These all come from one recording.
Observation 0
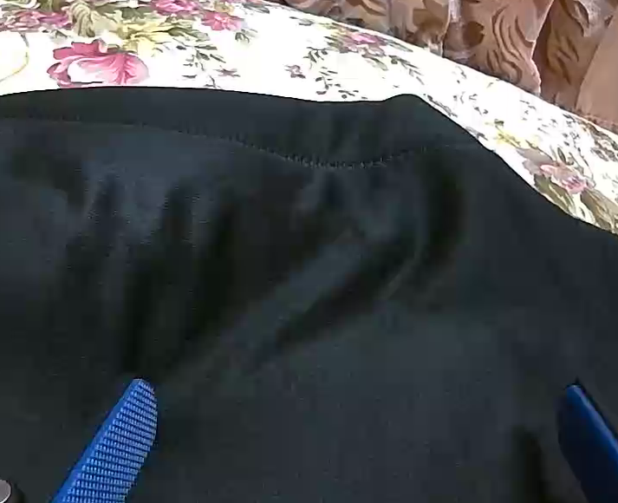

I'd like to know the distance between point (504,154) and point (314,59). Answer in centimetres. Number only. 13.5
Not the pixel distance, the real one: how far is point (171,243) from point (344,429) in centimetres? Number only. 6.4
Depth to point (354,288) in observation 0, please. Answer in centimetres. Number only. 13.7
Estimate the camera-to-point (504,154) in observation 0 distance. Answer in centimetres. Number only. 31.8
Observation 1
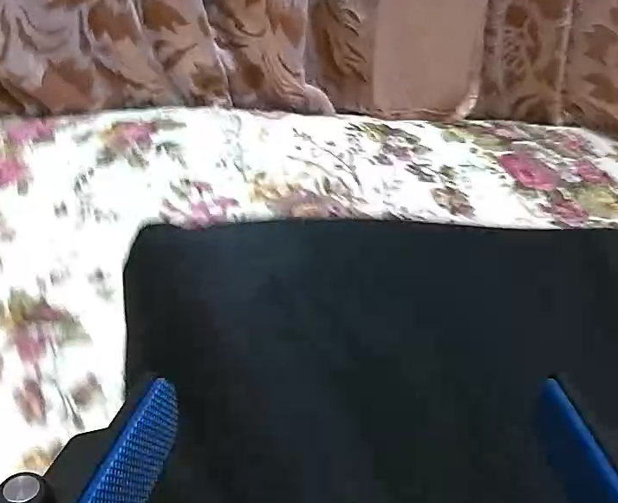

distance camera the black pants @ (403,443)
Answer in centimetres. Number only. 21.9
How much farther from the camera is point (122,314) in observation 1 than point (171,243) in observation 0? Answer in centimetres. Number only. 15.0
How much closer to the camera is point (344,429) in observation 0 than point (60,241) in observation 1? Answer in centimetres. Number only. 21.7
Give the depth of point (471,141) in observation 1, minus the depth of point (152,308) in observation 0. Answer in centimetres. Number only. 39.9
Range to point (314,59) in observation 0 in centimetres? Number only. 32.6
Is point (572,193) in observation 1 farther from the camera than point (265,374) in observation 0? yes
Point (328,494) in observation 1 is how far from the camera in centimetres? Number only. 19.8
